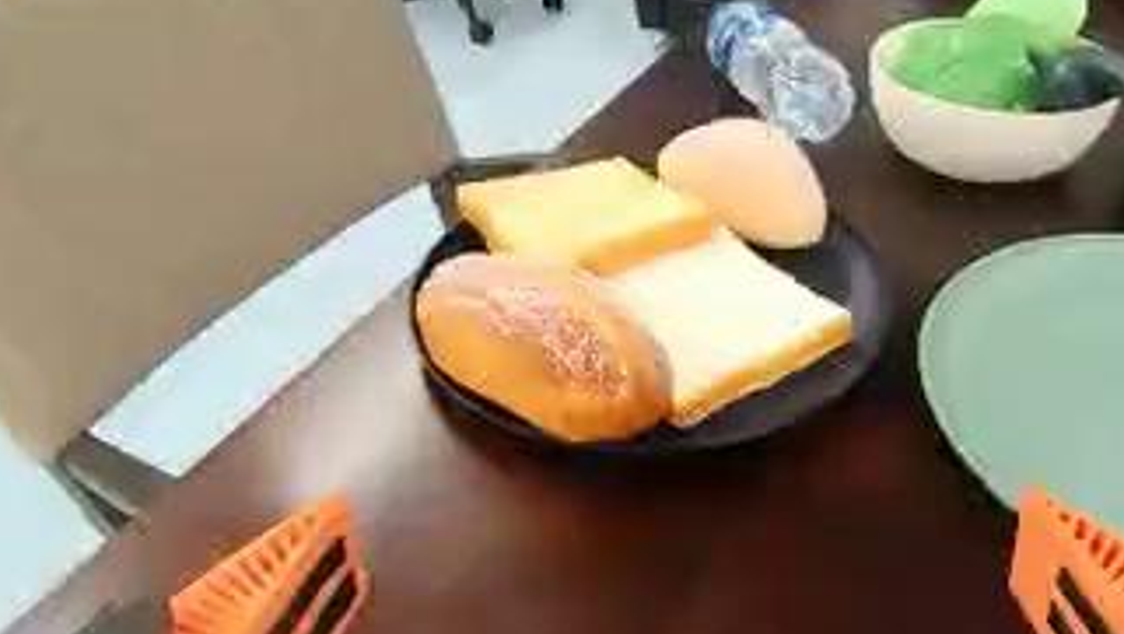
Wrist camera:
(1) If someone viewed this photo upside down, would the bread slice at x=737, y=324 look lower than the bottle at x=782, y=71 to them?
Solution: No
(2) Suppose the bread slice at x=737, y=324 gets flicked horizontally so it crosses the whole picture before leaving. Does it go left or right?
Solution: Left
